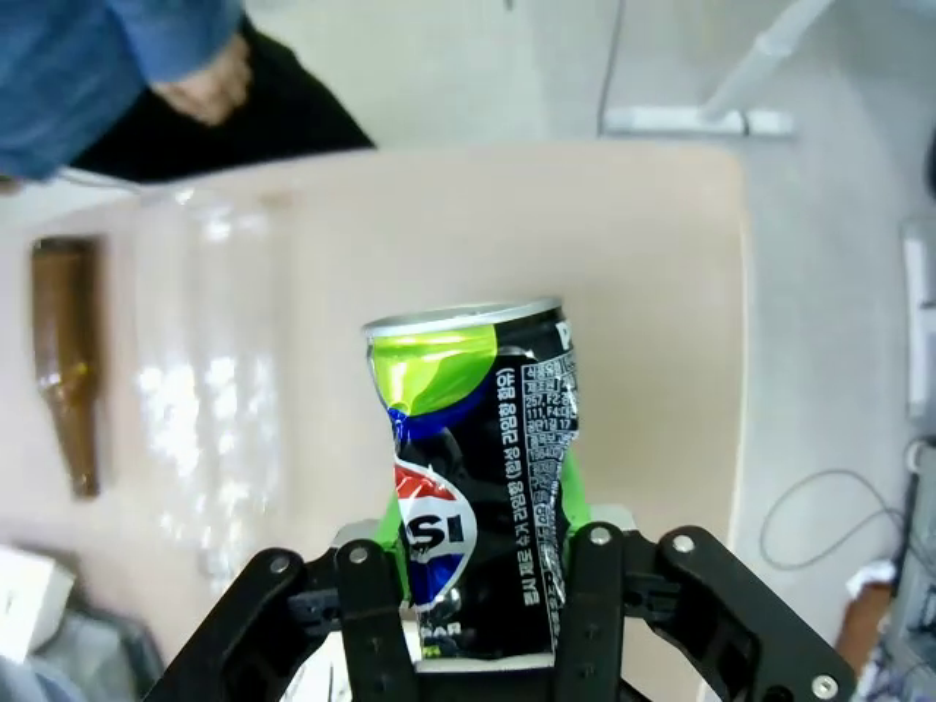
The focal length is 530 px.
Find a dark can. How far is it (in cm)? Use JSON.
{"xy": [476, 380], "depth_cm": 10.8}
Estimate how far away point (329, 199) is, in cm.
29.4
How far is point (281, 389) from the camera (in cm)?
31.0
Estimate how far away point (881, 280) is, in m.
1.000
